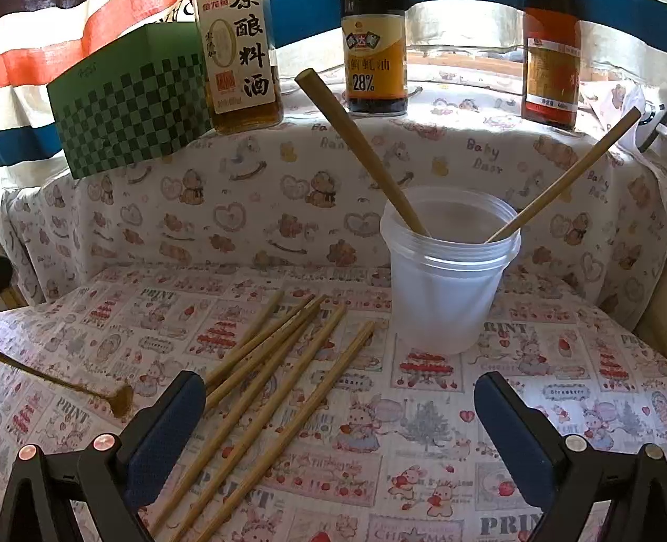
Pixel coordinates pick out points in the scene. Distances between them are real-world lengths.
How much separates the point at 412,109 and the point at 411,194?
12.1 cm

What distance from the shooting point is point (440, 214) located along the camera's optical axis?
240 mm

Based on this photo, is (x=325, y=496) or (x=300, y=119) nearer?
(x=325, y=496)

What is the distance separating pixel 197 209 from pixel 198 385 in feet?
0.837

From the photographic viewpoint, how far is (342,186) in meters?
0.282

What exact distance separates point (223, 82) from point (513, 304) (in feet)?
1.118

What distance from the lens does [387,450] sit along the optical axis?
17.6 cm

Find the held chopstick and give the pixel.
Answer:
(41, 372)

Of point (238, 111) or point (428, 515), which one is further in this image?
point (238, 111)

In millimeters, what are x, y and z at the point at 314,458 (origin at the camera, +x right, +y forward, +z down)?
(-12, 175, 116)

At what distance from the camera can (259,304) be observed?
0.988 feet

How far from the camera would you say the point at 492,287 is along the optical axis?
196mm

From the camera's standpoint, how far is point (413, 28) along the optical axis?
0.215m

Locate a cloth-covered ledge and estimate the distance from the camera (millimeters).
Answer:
(246, 199), 303 millimeters

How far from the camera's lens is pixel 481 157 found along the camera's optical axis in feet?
0.798

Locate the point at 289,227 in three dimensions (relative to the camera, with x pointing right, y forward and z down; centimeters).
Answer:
(-4.4, 31.5, -4.3)

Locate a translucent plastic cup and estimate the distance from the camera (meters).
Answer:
(446, 283), 0.188 meters

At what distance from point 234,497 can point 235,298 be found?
0.196m

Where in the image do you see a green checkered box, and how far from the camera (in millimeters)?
(131, 115), 237 millimeters

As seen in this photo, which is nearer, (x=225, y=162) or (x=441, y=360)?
(x=441, y=360)

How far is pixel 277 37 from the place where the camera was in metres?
0.262
